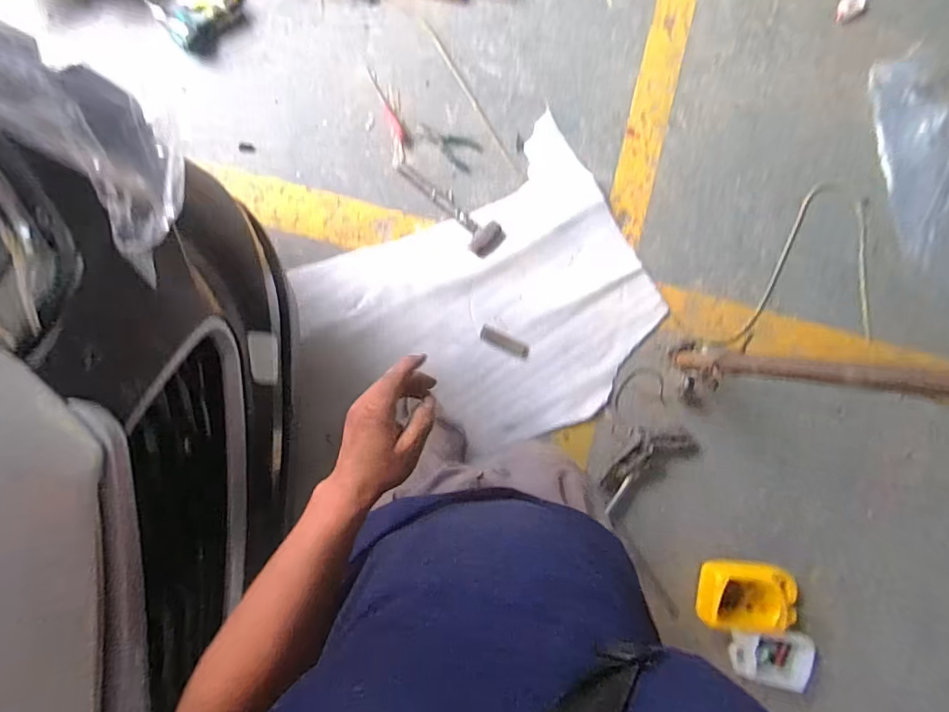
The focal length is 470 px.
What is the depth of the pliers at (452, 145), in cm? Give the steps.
Edges: (415, 134), (469, 167)
Real size across the line of sight ≈ 18.7 cm
Size in the image = √((469 - 415)² + (167 - 134)²) = 63 px
Depth = focal length · real size / size in the image = 470 · 18.7 / 63 = 139.5 cm
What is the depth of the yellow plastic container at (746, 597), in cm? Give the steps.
Edges: (695, 598), (799, 598)
Real size across the line of sight ≈ 31.9 cm
Size in the image = 799 - 695 = 104 px
Depth = focal length · real size / size in the image = 470 · 31.9 / 104 = 144.2 cm
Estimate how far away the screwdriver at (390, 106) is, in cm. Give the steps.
Edges: (371, 68), (405, 145)
Real size across the line of sight ≈ 24.6 cm
Size in the image = √((405 - 371)² + (145 - 68)²) = 84 px
Depth = focal length · real size / size in the image = 470 · 24.6 / 84 = 137.6 cm
